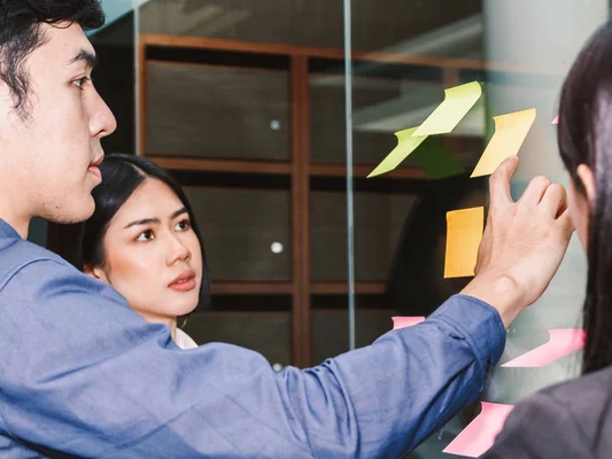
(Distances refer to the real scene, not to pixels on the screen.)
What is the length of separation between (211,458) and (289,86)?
1.78 m

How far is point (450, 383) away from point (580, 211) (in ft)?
0.71

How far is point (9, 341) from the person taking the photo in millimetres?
781

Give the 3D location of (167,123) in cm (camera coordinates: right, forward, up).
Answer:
(-39, 234, 30)

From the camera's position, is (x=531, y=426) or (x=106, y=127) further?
(x=106, y=127)

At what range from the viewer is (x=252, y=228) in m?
2.39

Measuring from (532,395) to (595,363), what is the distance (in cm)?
6

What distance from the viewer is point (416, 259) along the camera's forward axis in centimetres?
132

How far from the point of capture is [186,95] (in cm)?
237

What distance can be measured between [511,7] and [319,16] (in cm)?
139

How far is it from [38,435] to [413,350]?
36 cm

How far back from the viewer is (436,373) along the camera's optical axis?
0.77 metres

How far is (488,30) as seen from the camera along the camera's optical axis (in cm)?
108

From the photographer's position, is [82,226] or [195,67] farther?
[195,67]

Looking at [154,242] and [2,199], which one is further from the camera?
[154,242]

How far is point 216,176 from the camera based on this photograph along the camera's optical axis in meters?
2.38

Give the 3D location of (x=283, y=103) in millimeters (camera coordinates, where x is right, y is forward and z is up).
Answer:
(-66, 2406, 361)

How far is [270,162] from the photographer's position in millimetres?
2385

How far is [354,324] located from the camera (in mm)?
1602

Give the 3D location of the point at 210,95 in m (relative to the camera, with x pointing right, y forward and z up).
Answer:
(-0.27, 2.38, 0.38)

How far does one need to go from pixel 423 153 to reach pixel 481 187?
131mm

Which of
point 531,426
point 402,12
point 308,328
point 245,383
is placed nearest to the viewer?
point 531,426

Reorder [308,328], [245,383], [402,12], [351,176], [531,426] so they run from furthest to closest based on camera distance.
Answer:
1. [308,328]
2. [351,176]
3. [402,12]
4. [245,383]
5. [531,426]
